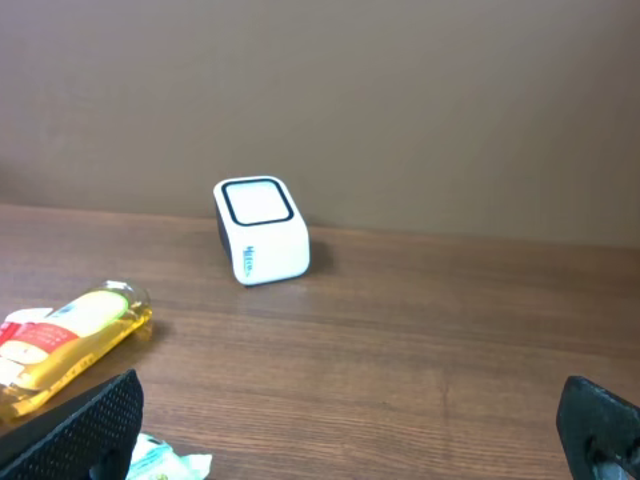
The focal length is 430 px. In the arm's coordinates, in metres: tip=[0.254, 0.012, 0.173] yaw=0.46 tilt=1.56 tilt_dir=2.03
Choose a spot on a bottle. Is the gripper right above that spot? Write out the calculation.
Bottle: at (30, 364)
Going straight down, the gripper lands: below the image
Gap right in the image ≈ -0.219 m
Gap up in the image ≈ 0.163 m
Image right, in the arm's axes = (cos(yaw), sin(yaw)) = (cos(0.46), sin(0.46)) = (0.896, 0.444)
Image up, in the arm's axes = (-sin(yaw), cos(yaw)) = (-0.444, 0.896)
Move = gap right × image right + gap up × image up = -0.219 × (0.896, 0.444) + 0.163 × (-0.444, 0.896) = (-0.269, 0.049) m
New position = tip + move = (0.254, 0.012) + (-0.269, 0.049) = (-0.015, 0.061) m
Distance to move = √((-0.269)² + 0.049²) = 0.273 m
Lined up (within 0.02 m)? 0.273 ≥ 0.02, so no
